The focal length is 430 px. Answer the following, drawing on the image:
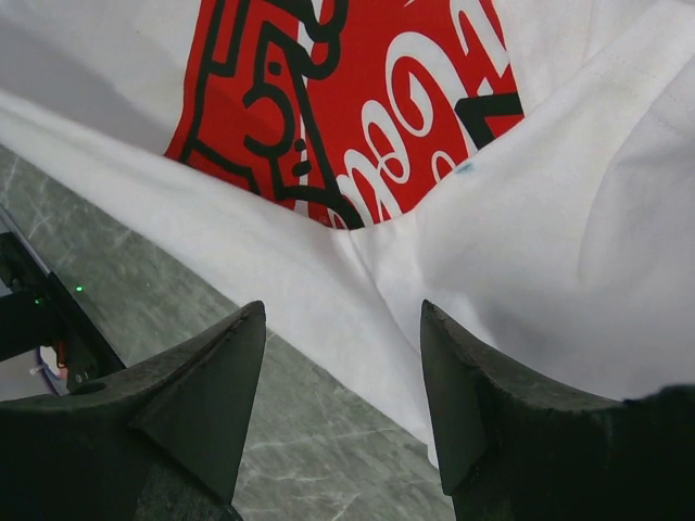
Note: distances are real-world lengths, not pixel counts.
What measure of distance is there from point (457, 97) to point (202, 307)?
0.235 metres

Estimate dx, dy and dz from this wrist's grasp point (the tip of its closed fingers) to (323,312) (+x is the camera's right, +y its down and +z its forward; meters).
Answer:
(-0.013, 0.011, 0.081)

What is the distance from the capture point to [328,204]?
0.225 metres

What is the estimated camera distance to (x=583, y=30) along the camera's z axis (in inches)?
5.80

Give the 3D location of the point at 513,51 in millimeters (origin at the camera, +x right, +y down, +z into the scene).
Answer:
(59, -78, 161)

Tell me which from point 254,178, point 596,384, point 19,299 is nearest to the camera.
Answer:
point 596,384

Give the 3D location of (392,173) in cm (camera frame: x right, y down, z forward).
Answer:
(1.7, -4.0, 20.0)

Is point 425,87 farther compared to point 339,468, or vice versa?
point 339,468

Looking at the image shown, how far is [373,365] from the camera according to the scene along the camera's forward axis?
0.226m

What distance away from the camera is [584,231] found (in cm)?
16.1

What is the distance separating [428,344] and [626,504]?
8.9cm

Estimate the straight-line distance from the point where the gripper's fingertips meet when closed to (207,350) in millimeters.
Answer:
59

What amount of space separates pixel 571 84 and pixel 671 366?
111 millimetres

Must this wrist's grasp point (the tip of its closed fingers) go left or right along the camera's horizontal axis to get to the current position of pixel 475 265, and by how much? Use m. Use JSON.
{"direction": "right", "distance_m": 0.057}

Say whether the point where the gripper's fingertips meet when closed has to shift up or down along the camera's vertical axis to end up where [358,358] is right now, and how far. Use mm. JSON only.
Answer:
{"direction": "down", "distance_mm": 35}

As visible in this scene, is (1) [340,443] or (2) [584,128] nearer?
(2) [584,128]

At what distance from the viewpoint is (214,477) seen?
0.097 m

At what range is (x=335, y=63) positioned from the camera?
20.1 cm

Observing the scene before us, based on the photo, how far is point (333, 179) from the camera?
219 mm

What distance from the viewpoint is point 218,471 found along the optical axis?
3.94 inches

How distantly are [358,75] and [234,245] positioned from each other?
0.116 metres

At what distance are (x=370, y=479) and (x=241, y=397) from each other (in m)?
0.187

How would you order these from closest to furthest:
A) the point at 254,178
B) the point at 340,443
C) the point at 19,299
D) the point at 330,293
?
the point at 330,293 → the point at 254,178 → the point at 340,443 → the point at 19,299

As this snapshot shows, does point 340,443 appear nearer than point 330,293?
No

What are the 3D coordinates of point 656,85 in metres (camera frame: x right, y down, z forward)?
(0.097, -0.056, 0.137)

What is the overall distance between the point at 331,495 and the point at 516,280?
0.695ft

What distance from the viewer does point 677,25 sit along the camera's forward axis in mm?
131
